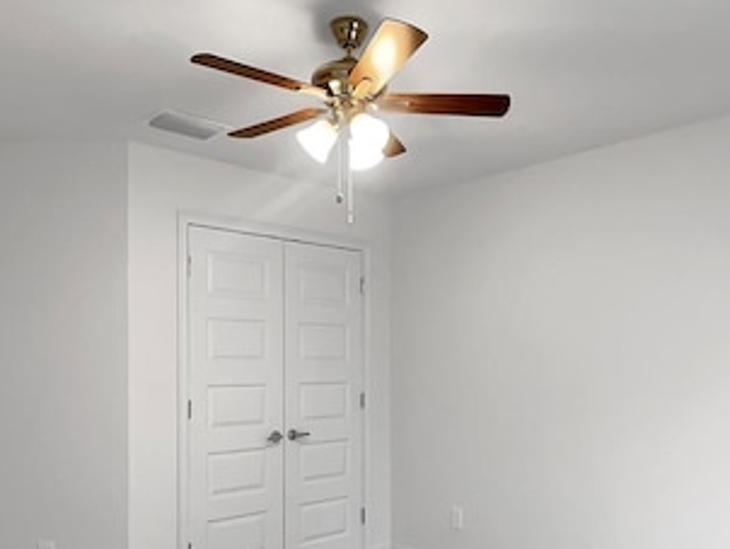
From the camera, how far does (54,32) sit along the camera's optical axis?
2421 millimetres

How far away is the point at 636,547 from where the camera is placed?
10.8ft

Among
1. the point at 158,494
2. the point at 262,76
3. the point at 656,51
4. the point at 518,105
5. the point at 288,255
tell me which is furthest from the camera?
the point at 288,255

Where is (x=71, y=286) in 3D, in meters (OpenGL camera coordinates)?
(-1.45, -0.07, -3.58)

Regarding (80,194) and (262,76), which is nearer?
(262,76)

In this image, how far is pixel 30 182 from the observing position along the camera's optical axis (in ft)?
11.8

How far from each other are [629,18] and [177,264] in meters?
2.48

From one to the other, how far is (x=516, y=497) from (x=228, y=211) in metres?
2.26

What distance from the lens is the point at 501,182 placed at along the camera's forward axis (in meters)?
4.05

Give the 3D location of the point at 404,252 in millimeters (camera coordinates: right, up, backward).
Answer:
(271, 130, -4612)

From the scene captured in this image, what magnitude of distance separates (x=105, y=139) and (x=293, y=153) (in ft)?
3.00

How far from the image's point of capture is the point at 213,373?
3.84 meters

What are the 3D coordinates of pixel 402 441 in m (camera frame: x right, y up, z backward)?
(0.25, -1.10, -4.53)

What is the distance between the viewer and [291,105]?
9.85ft

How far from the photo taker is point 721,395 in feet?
9.95

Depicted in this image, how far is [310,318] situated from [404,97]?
2292mm

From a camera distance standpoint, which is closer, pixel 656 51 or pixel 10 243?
pixel 656 51

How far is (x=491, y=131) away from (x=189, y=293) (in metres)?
1.77

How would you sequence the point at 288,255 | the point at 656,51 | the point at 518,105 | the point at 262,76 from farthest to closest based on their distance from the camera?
1. the point at 288,255
2. the point at 518,105
3. the point at 656,51
4. the point at 262,76

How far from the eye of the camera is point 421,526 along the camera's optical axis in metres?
4.35

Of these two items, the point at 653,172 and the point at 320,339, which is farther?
the point at 320,339

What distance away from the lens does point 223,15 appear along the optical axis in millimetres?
2265

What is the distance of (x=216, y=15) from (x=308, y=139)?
0.46 m
